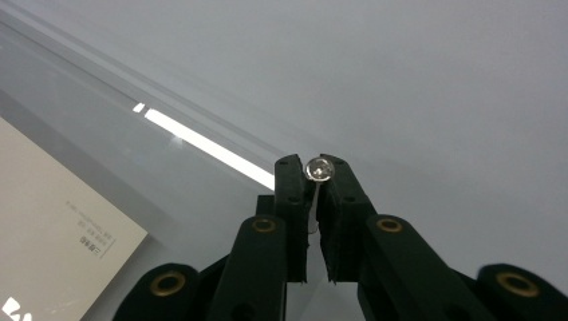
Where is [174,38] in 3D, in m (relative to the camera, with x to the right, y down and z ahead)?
(-0.067, -0.075, 0.179)

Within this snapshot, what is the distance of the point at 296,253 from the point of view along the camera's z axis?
0.253 ft

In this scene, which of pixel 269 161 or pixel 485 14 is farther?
pixel 485 14

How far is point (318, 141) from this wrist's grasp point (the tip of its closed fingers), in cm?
4.1

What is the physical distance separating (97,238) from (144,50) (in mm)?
111

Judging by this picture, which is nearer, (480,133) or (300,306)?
(300,306)

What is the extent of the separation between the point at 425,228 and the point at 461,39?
11.9 centimetres

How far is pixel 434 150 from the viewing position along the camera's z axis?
0.15 m

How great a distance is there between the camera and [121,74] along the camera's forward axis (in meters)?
0.17

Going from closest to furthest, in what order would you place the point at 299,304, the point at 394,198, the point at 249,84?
the point at 299,304 < the point at 394,198 < the point at 249,84

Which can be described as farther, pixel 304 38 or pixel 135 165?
pixel 304 38

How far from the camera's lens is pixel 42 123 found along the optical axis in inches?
6.19

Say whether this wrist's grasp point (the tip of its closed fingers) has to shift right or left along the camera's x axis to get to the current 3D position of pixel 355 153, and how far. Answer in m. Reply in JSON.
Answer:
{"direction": "right", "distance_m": 0.027}

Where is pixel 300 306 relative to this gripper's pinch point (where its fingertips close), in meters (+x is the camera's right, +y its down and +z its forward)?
(-0.002, 0.051, 0.001)

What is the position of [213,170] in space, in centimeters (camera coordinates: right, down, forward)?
(-3.5, 0.5, 14.5)

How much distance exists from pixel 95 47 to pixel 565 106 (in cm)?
27.0

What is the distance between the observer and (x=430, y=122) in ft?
0.50

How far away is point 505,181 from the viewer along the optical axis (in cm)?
13.9

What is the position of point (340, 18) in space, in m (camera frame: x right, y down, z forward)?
(0.036, -0.089, 0.182)

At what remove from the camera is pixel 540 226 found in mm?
131

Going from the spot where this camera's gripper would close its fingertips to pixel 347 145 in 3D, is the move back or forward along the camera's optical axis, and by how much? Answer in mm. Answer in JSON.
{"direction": "forward", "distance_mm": 36}

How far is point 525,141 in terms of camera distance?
14.7 centimetres

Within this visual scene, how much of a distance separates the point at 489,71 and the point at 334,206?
0.15 metres

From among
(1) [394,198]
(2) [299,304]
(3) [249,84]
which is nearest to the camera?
(2) [299,304]

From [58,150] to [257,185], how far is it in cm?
10.7

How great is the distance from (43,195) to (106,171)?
0.03 meters

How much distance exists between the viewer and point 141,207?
138mm
